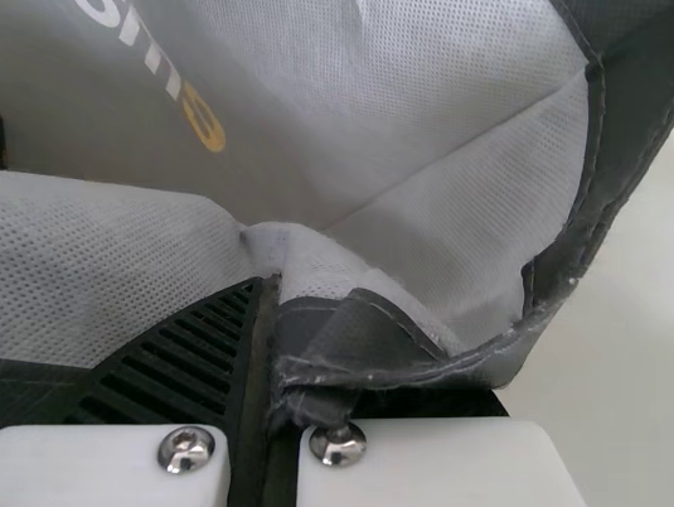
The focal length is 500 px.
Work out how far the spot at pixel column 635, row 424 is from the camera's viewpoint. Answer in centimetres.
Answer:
33.3 cm
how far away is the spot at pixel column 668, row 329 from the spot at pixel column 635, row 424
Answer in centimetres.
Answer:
7.4 cm
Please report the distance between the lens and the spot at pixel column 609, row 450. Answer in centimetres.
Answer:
32.8 cm
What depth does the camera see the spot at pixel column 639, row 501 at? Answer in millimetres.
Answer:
316 mm
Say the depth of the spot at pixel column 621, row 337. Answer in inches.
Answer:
14.0 in
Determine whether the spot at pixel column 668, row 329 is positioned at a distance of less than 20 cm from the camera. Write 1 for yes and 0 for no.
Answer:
0
